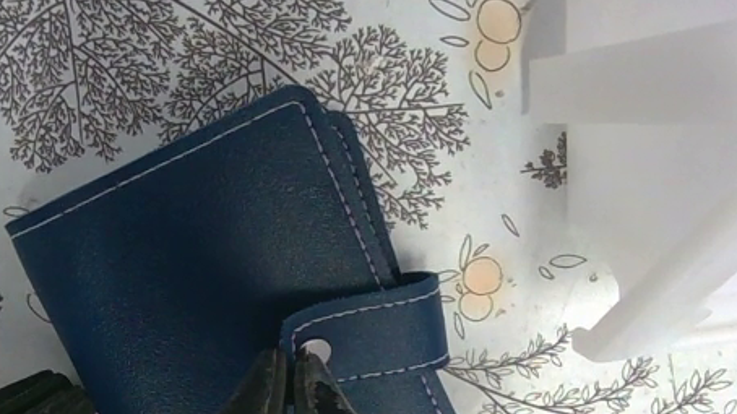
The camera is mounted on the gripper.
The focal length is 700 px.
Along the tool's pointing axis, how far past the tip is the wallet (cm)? 1.9 cm
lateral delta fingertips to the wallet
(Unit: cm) 1.7 cm to the left
